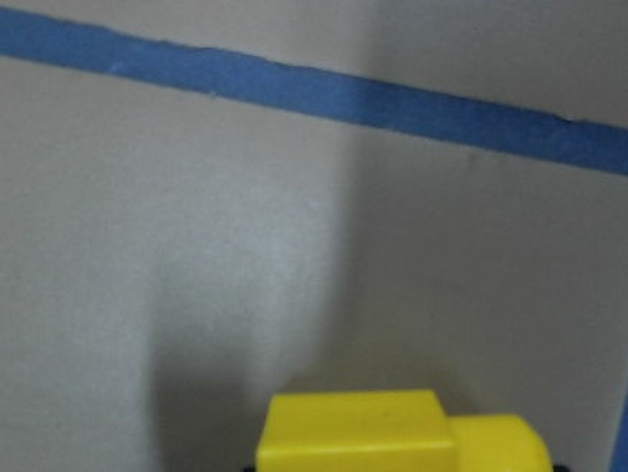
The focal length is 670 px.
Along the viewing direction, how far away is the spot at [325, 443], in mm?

Its depth is about 123 millimeters.

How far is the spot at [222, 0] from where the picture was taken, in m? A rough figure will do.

Roughly 0.15 meters from the viewpoint.

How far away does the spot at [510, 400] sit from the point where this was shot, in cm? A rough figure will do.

I'd say 15 centimeters.

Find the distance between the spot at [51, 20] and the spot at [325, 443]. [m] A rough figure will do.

Best guess: 0.10 meters.

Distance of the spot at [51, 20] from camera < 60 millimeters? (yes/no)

no

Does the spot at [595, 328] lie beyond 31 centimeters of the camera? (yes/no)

no

